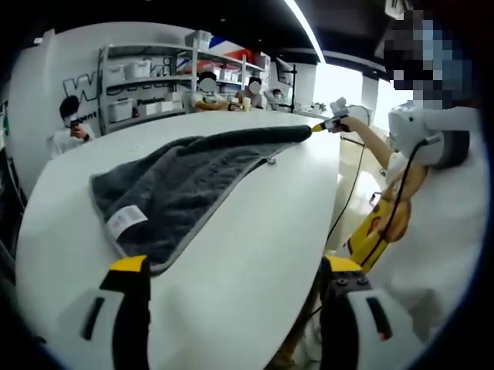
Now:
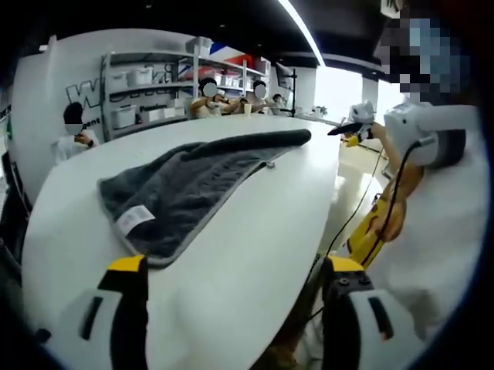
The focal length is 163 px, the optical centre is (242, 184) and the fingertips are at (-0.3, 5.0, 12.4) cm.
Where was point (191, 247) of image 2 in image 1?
[188, 250]
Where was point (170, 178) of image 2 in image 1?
[165, 173]
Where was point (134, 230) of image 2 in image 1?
[125, 233]
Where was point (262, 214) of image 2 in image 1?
[263, 214]
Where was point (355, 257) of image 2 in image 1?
[355, 257]
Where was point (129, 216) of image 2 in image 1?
[119, 217]
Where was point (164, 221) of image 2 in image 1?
[157, 222]
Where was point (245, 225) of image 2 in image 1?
[245, 226]
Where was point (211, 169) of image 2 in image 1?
[209, 164]
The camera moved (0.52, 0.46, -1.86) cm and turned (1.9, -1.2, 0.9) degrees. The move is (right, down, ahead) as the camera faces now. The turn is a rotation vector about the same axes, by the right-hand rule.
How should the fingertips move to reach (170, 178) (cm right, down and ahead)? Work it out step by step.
Match in image 1: (165, 173)
Lens distortion: small
Without the rotation = (165, 173) rotated by (-1.9, 1.2, -0.9) degrees = (169, 180)
Shift in y = 180 - 178 = 2 px, too small to triangulate
Depth ~ 31.5 cm
Right of the camera ~ -14.8 cm
Down from the camera ~ -1.3 cm
Offset = (right, down, depth) - fingertips = (-14.8, -1.3, 31.5) - (-0.3, 5.0, 12.4) = (-14.5, -6.3, 19.1) cm
Between the fingers? no
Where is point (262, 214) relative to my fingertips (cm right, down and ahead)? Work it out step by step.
Match in image 1: (263, 214)
Lens distortion: small
Without the rotation = (263, 214) rotated by (-1.9, 1.2, -0.9) degrees = (267, 219)
Shift in x = 267 - 262 = 5 px, too small to triangulate
Depth ~ 24.4 cm
Right of the camera ~ 3.1 cm
Down from the camera ~ 4.6 cm
Offset = (right, down, depth) - fingertips = (3.1, 4.6, 24.4) - (-0.3, 5.0, 12.4) = (3.4, -0.4, 12.0) cm
Between the fingers? no
